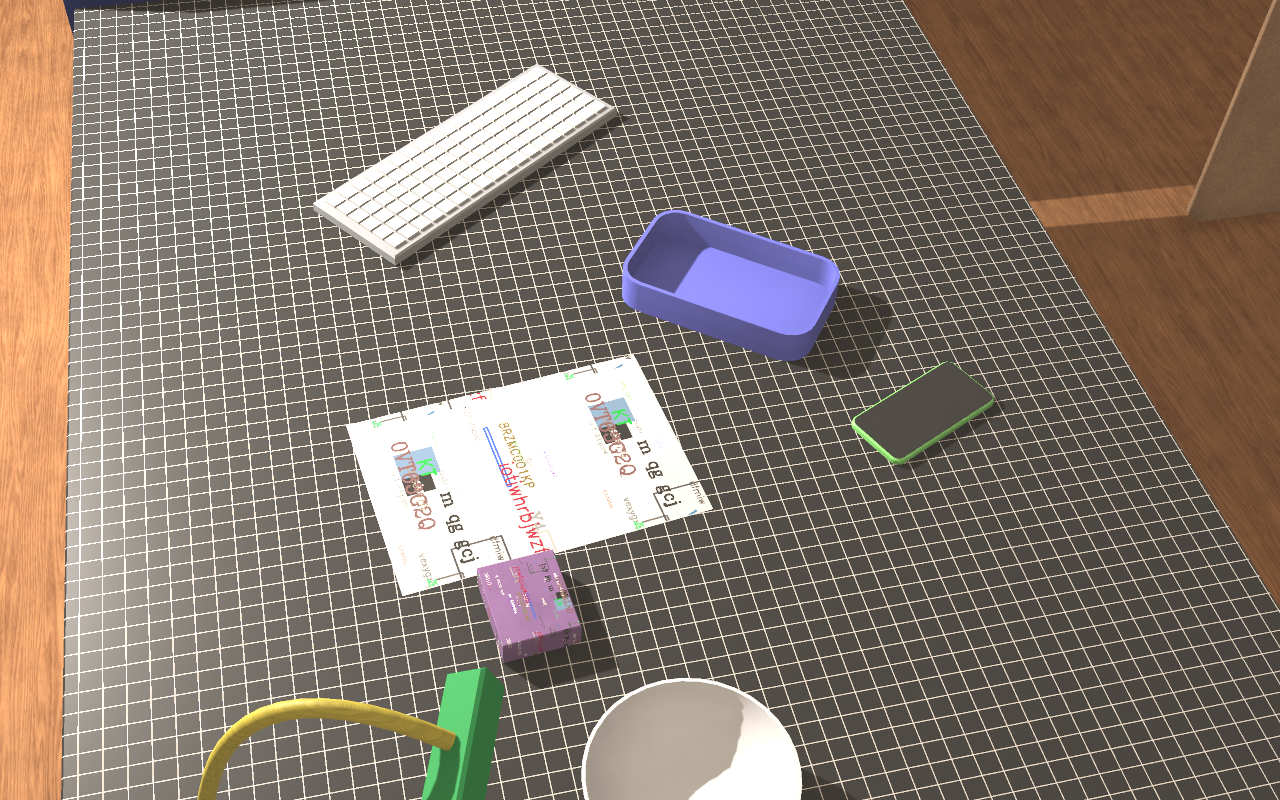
A string stretched from the keyboard seen at column 463, row 163 to the tray seen at column 730, row 284 would measure 1ft.
Looking at the keyboard seen at column 463, row 163 and the spot at column 827, row 491, the camera sits closer to the spot at column 827, row 491.
Comparing the box seen at column 528, row 605 with the phone seen at column 922, row 412, the object at greater depth is the phone.
